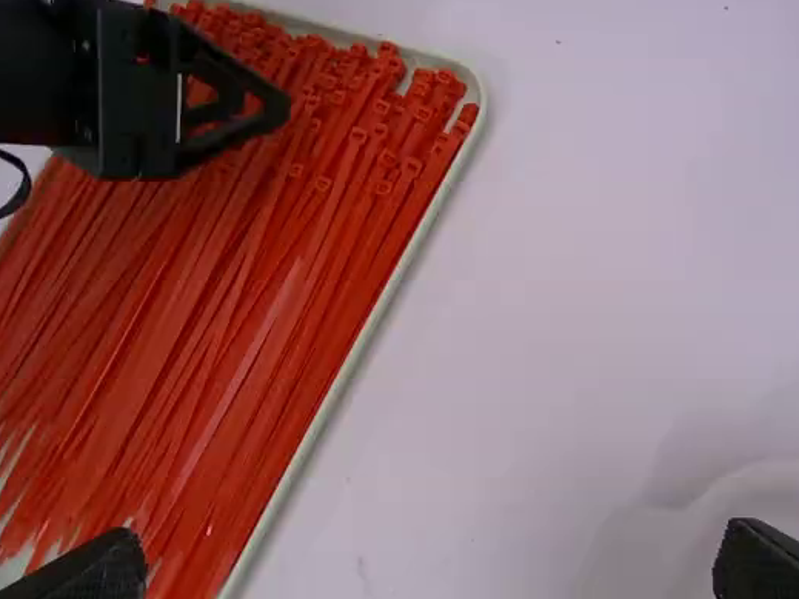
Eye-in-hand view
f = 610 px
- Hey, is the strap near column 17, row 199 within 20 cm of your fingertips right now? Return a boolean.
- False
